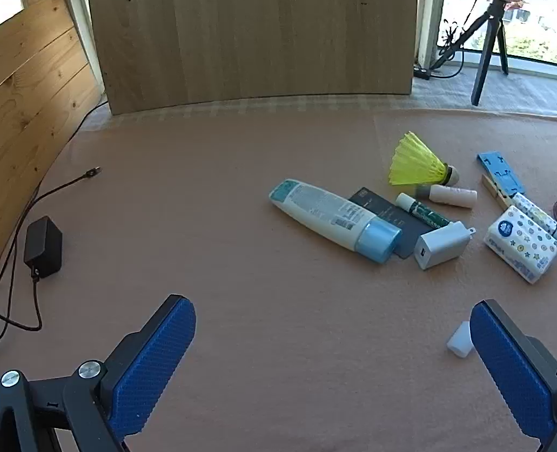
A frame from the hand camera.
From the lens, the white cap seen at (460, 338) is about 239 mm away.
The spot at pixel (266, 196) appears at a camera distance of 384 mm.
Seen from the camera, the spot at pixel (338, 400) lies at a depth of 238 mm.
The spot at pixel (338, 400) and the white cap seen at (460, 338) sit about 114 mm from each other.
The Euclidean distance from the spot at pixel (190, 287) to the spot at pixel (164, 209) measures 119 mm.
From the lens, the spot at pixel (267, 143) is about 444 mm away.
Between the spot at pixel (190, 287) and the spot at pixel (69, 106), the one that lies farther from the camera is the spot at pixel (69, 106).
The camera sees the spot at pixel (164, 209) at a depth of 392 mm.
